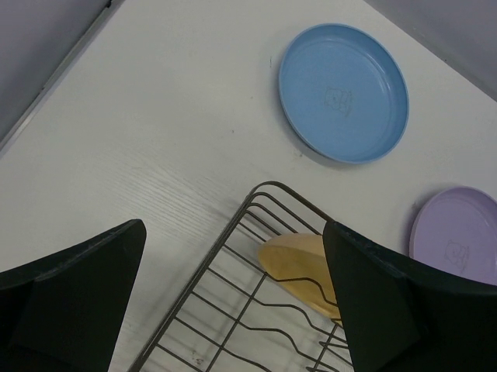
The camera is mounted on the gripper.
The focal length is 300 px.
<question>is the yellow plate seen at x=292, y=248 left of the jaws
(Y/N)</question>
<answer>N.</answer>
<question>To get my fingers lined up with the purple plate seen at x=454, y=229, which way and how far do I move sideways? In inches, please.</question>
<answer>About 12.5in to the right, I think.</answer>
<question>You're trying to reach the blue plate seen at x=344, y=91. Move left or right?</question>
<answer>Easy: right.</answer>
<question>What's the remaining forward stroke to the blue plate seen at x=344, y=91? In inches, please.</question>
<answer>The blue plate seen at x=344, y=91: 11.9in.</answer>
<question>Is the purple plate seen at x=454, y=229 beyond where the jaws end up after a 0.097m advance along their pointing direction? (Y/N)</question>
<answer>Y.</answer>
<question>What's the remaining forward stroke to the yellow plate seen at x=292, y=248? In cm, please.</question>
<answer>3.5cm or so.</answer>
